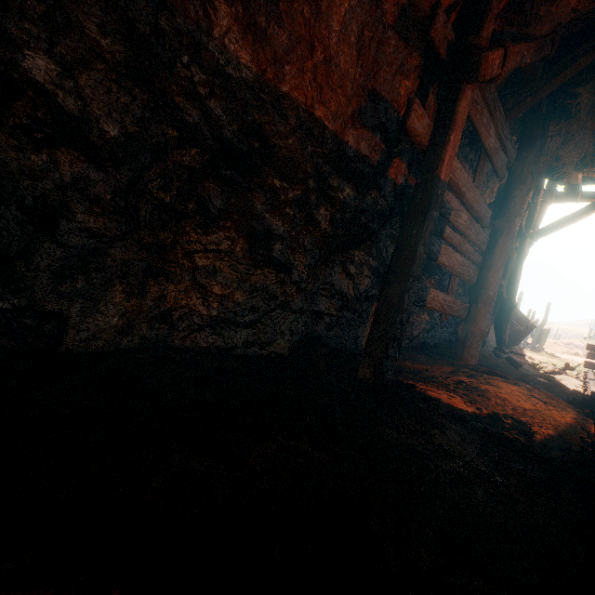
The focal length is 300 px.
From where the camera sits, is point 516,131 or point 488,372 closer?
point 488,372

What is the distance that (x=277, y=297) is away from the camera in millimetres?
2777

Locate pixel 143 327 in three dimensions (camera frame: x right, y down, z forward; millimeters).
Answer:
(-1088, 214, 2104)

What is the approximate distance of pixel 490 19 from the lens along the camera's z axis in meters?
2.44

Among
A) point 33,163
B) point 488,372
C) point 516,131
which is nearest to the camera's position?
point 33,163

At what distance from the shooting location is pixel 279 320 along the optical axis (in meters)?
2.85

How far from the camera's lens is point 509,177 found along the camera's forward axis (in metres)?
4.38

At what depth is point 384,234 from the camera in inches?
138

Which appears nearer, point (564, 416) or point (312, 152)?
point (312, 152)

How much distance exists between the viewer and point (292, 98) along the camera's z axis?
2.14 meters

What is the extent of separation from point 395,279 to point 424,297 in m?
0.87

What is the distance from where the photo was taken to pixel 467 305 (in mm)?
4438

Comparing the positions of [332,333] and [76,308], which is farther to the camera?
[332,333]

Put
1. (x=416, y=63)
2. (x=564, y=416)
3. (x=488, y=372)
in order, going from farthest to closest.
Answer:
1. (x=488, y=372)
2. (x=564, y=416)
3. (x=416, y=63)

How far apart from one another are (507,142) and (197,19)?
4.07 metres

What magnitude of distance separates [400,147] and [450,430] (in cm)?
259

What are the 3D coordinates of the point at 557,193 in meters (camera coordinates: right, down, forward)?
(6.62, -2.64, 7.58)

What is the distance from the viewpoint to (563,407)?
3178 mm

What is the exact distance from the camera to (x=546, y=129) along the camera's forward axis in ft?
13.8

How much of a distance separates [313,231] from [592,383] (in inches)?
243

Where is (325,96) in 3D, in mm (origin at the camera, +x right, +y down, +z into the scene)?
(215, -1524, 2252)

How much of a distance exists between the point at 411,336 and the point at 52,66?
5.11 metres

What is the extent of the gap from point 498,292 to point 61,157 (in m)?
6.84
